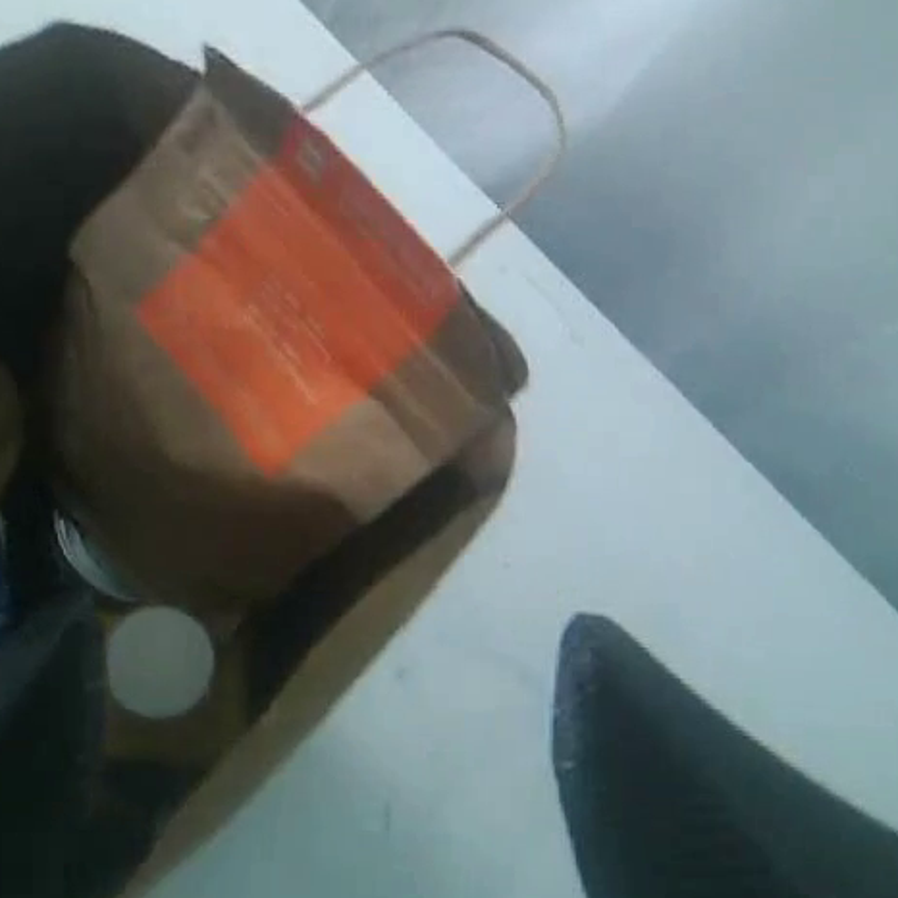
| the small white round cap seen at (162,661) sideways distance from gripper (mm; positive means left) | 54 |
| viewer distance to the small white round cap seen at (162,661) (mm) | 302 |
